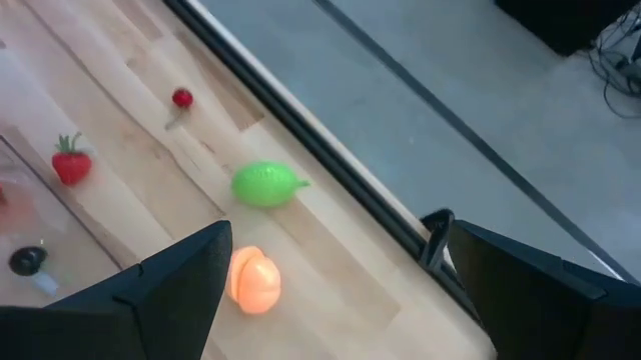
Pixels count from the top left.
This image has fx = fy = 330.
For the red strawberry at (70, 160) versus the green fruit at (265, 183), the item nearer the tool tip is the green fruit.
